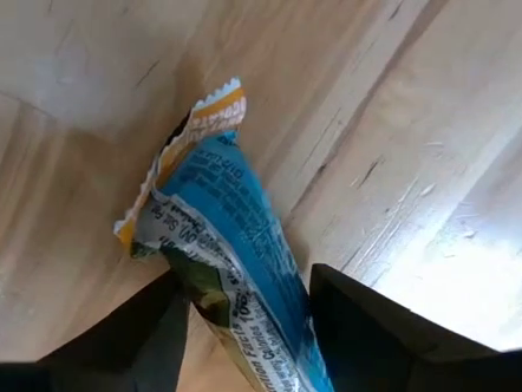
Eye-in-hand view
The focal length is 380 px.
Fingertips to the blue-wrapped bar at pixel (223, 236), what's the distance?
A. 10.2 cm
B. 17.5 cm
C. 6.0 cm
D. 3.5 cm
D.
